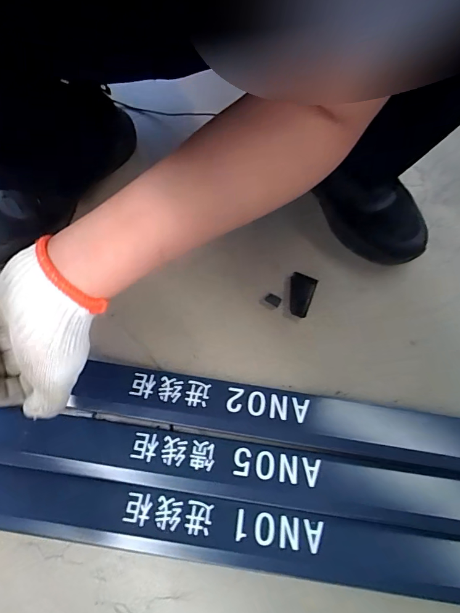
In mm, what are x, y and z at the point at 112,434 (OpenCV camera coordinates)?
(-132, 143, 430)

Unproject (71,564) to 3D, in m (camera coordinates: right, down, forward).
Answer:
(-0.168, 0.273, 0.406)

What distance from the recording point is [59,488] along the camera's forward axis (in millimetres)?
412

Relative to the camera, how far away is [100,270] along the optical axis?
0.267m

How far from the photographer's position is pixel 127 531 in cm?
39.2

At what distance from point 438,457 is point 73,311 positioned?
401 mm

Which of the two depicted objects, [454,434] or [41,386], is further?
[454,434]

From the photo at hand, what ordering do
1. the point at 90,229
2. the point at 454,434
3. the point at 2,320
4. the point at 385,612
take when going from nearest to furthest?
the point at 90,229, the point at 2,320, the point at 385,612, the point at 454,434

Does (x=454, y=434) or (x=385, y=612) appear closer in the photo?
(x=385, y=612)

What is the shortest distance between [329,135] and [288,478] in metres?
0.337

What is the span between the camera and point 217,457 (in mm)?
422

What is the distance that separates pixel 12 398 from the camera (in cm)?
32.5

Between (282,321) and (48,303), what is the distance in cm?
31.5

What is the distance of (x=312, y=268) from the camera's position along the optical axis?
0.518 m

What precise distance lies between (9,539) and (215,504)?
22.5 centimetres

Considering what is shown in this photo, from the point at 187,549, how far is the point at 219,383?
0.561ft

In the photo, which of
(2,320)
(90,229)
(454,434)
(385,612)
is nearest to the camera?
(90,229)

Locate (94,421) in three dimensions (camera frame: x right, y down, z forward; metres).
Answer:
(-0.155, 0.131, 0.436)

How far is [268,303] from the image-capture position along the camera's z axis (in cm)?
50.4

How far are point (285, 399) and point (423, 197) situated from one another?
37.5 centimetres

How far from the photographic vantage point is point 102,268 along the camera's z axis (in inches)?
10.52

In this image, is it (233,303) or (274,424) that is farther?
(233,303)

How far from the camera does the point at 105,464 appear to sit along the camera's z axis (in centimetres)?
41.4
